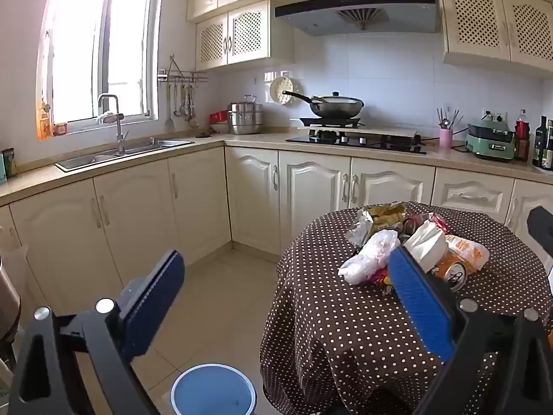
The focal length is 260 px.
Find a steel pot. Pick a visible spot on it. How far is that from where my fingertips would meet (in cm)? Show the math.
Where the fingertips would meet: at (284, 246), depth ~ 13.1 cm
Steel pot: at (246, 117), depth ~ 186.0 cm
Ahead = object depth - fingertip depth = 186.0 - 13.1 = 172.9 cm
Right of the fingertips ~ -29.0 cm
Down from the fingertips ~ -49.2 cm
Distance = sqrt(ahead**2 + right**2 + down**2) = sqrt(172.9**2 + (-29.0)**2 + (-49.2)**2) = 182.1 cm
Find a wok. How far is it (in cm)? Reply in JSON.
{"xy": [336, 106], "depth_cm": 141.0}
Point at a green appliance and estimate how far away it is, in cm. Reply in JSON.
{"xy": [491, 143], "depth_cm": 93.1}
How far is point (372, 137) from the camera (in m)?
1.38
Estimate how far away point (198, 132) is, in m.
2.08
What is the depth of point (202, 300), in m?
1.26
